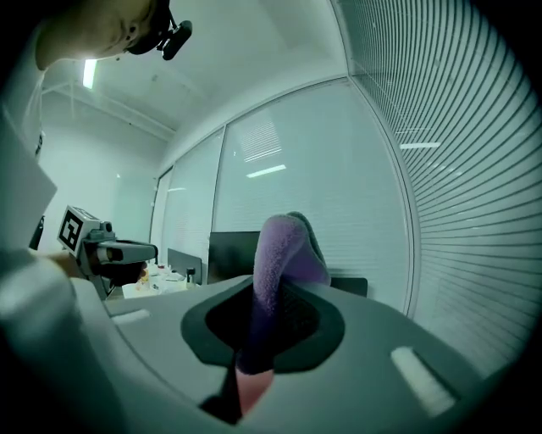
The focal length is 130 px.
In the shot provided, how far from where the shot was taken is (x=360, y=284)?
0.464 metres

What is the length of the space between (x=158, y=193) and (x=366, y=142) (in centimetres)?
349.7

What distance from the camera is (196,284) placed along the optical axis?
987 millimetres

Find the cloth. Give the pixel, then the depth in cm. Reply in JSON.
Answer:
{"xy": [279, 255], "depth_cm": 9.5}

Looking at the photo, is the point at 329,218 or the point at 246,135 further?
the point at 246,135

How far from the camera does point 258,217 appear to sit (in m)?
0.862

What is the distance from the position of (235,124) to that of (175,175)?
133.5 cm

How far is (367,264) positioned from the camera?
514 mm

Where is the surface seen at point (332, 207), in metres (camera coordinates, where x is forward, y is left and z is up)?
(0.652, -0.339, 0.037)

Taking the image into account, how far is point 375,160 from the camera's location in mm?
566

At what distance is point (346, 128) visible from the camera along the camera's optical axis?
67.0 centimetres

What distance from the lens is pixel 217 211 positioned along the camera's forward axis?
1.075 meters

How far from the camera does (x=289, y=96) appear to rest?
959 millimetres

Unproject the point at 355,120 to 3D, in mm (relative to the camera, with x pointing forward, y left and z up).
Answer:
(647, -570, 622)

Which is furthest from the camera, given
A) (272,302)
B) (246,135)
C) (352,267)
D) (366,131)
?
(246,135)

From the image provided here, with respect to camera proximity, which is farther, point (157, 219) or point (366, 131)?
point (157, 219)

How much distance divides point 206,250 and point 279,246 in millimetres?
1159

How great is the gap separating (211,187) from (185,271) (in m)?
0.915
